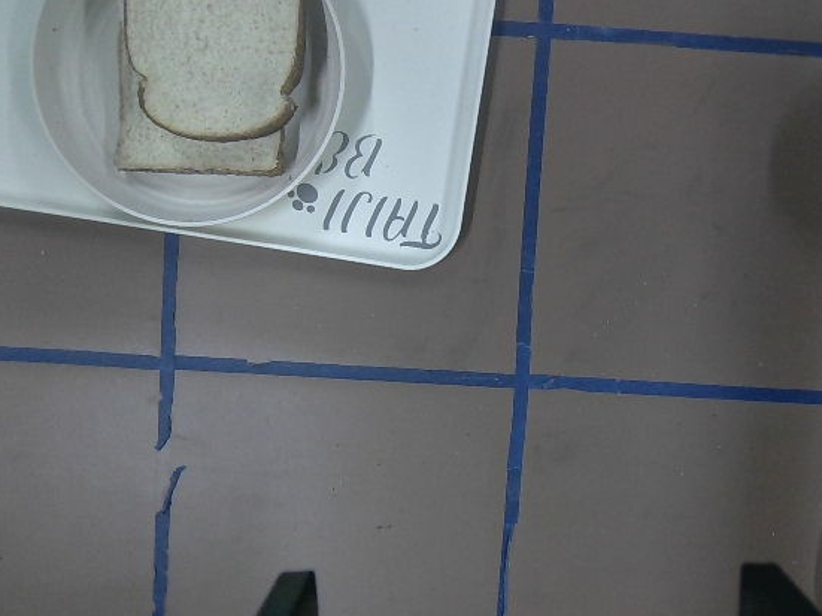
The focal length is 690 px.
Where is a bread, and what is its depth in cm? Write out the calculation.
Position in the image: (212, 41)
Edge pixels: (130, 58), (303, 58)
Span in pixels = 303 - 130 = 173 px
Real span: about 10.2 cm
Distance from the camera = focal length * real span / span in pixels = 690 * 10.2 / 173 = 40.7 cm
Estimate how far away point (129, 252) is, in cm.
47.3
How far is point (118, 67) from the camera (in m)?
0.463
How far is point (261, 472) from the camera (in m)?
0.483
